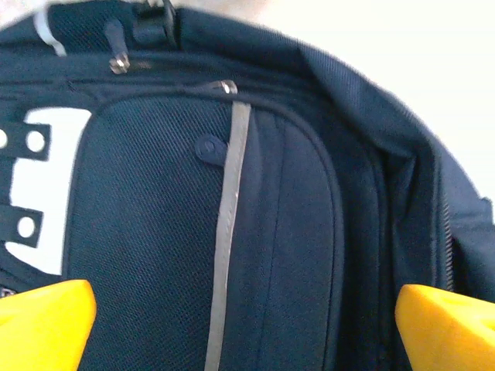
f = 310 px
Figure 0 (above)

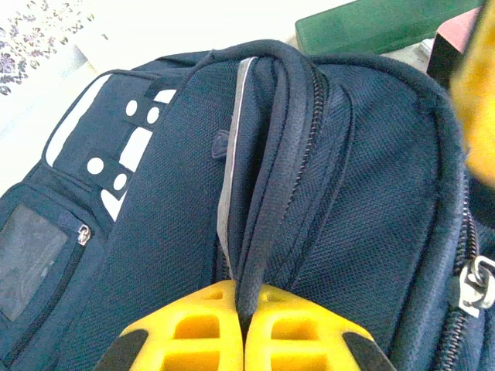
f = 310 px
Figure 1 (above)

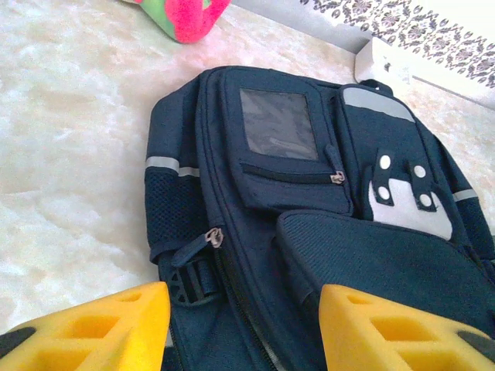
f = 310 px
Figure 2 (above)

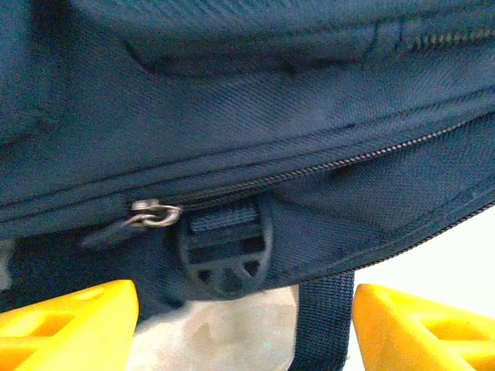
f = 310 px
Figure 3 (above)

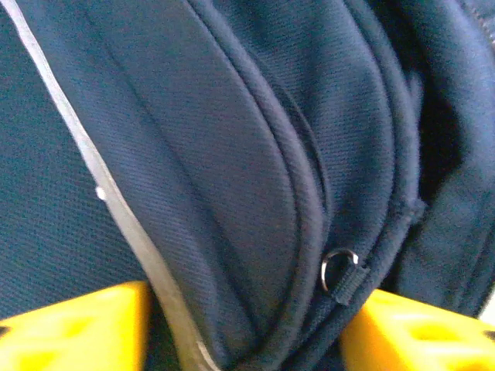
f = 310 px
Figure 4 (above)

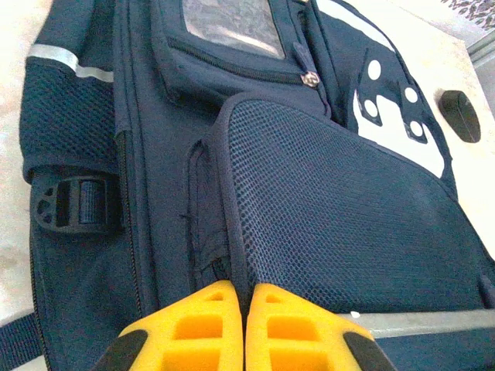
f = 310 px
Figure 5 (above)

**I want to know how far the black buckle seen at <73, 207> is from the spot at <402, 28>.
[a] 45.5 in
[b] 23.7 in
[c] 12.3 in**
[b]

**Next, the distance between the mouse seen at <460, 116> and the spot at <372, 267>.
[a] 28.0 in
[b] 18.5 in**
[b]

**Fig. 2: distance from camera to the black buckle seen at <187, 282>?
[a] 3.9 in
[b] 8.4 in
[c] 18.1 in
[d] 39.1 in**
[b]

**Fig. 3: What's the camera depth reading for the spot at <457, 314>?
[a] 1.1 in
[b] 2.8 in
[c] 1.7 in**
[b]

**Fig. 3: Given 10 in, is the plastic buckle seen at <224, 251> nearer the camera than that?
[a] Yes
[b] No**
[a]

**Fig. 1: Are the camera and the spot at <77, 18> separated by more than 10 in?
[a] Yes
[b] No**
[a]

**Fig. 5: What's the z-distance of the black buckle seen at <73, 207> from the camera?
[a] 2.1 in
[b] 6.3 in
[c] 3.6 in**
[b]

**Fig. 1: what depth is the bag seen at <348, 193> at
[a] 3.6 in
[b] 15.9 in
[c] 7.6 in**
[a]

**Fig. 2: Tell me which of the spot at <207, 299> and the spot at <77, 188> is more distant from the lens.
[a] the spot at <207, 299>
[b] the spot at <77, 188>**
[b]

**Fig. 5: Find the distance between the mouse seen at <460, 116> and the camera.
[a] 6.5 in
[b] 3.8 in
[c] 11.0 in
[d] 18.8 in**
[d]

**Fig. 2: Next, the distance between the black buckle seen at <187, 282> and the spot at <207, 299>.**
0.7 in.

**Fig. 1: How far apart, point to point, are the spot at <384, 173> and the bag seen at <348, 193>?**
0.5 in.

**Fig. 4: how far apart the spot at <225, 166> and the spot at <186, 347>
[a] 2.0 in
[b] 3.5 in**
[a]

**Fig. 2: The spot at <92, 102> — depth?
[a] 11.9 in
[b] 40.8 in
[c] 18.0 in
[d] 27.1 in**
[a]

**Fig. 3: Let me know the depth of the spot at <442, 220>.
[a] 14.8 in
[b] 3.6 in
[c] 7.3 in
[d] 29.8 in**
[b]

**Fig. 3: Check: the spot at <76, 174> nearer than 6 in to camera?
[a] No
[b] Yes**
[b]

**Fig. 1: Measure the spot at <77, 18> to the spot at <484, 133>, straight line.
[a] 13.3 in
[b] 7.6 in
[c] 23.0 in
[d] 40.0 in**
[c]

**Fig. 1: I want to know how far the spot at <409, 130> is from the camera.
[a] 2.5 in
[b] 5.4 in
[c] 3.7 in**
[c]

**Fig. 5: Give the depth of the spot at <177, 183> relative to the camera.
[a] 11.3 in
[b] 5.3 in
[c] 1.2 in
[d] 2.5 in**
[b]

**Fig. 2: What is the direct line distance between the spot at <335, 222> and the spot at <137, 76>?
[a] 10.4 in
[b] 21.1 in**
[a]

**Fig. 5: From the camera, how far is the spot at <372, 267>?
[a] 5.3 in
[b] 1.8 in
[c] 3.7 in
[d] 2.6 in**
[a]

